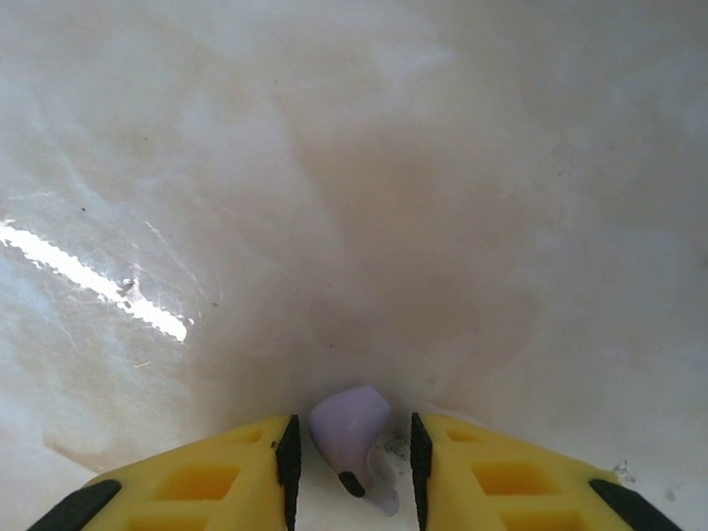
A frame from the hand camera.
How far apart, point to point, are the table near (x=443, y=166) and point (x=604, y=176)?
~34 mm
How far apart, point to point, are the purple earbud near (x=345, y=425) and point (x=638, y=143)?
~82 mm
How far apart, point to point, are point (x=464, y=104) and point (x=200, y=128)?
~48 mm
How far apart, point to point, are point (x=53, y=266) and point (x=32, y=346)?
~17 mm
